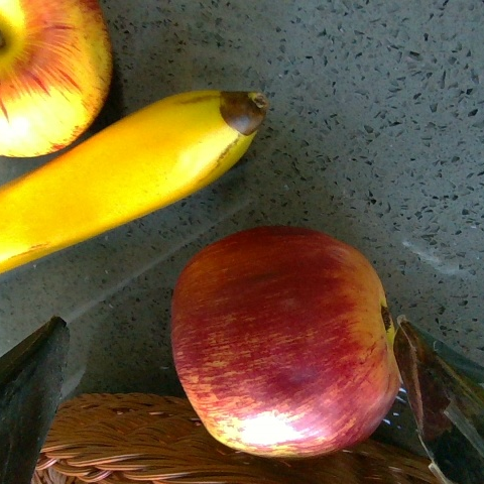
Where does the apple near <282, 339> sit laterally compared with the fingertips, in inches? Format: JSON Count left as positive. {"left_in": -0.6}
